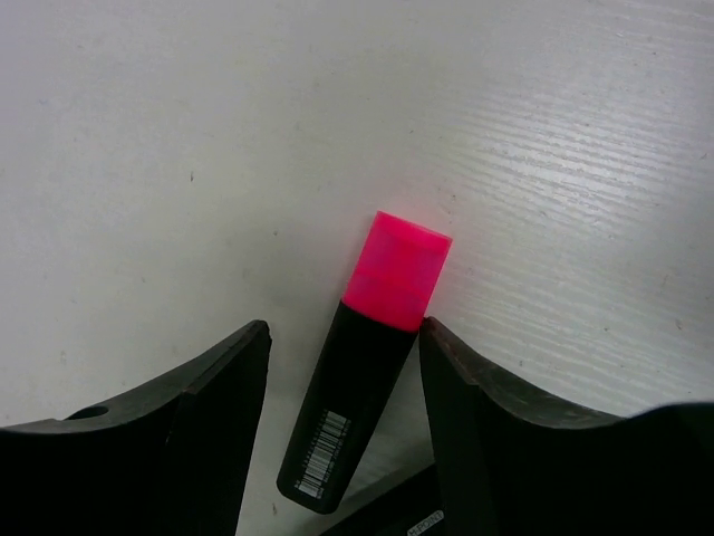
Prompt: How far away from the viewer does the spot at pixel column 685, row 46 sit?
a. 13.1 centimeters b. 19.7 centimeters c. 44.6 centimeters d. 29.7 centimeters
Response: a. 13.1 centimeters

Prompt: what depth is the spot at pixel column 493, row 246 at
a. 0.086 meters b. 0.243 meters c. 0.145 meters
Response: c. 0.145 meters

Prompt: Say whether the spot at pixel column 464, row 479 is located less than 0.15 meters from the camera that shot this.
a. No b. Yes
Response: b. Yes

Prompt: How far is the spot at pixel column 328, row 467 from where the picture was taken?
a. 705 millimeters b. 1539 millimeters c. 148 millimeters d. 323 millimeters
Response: c. 148 millimeters

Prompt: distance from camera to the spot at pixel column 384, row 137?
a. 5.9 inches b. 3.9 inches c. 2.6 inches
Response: a. 5.9 inches

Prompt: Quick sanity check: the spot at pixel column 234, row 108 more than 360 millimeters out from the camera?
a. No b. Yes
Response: a. No

